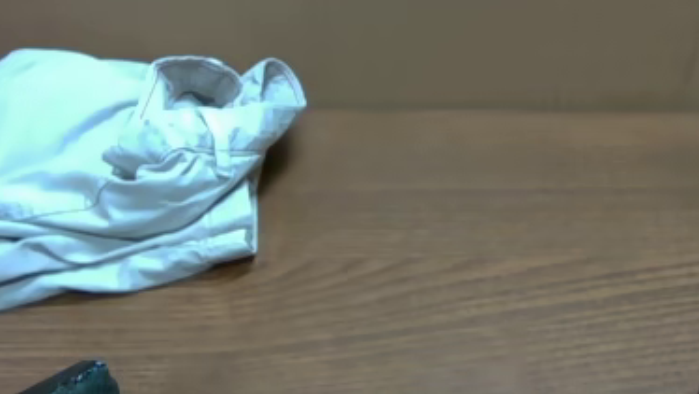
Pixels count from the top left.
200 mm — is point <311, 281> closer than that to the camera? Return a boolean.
False
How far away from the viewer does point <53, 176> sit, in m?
Approximately 0.408 m.
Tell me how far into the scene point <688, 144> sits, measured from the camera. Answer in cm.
About 55.5 cm from the camera.
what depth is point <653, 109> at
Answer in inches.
Roughly 25.1 in.
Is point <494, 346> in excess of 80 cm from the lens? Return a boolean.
False
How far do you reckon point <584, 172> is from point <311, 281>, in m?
Looks like 0.266 m.
